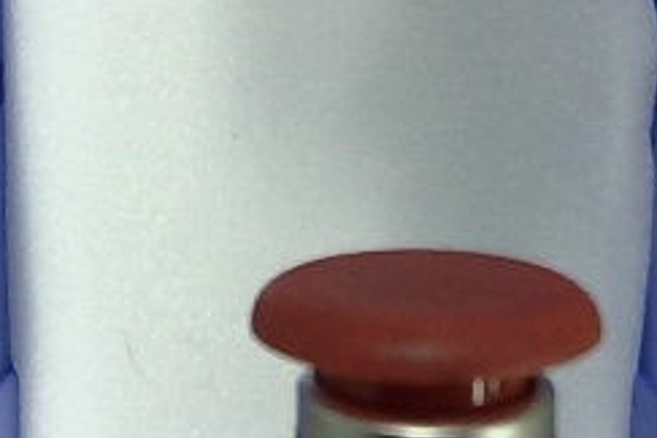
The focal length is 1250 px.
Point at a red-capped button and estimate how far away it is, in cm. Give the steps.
Position in the image: (382, 320)
Edge pixels: (255, 312), (598, 337)
Size in pixels = √((598 - 255)² + (337 - 312)²) = 344 px
Real size ≈ 3.8 cm
Depth = focal length × real size / size in pixels = 1250 × 3.8 / 344 = 13.8 cm
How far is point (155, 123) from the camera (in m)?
0.331
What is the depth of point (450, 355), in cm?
13.0
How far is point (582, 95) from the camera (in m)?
0.329
